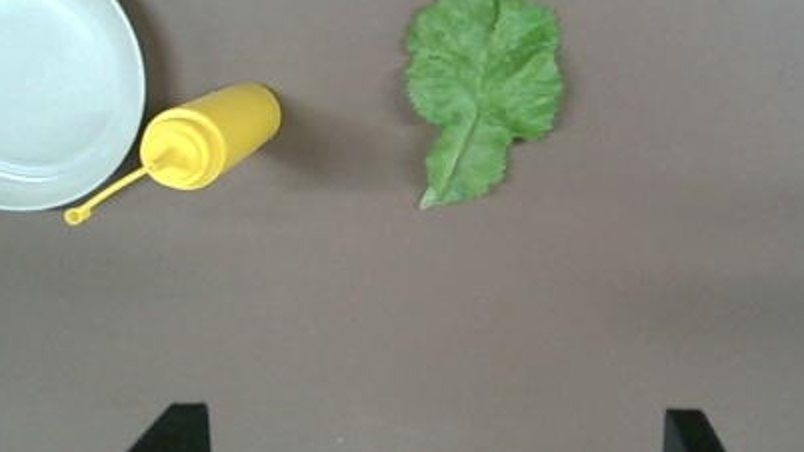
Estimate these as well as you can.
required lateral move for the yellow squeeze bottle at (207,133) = left
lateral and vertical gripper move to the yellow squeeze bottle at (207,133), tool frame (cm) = 14.9 to the left; 3.5 up
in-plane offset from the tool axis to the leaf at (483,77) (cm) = 0.6 to the right; 6.3 up
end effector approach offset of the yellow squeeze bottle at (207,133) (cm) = 28.0
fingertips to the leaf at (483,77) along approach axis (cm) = 39.8
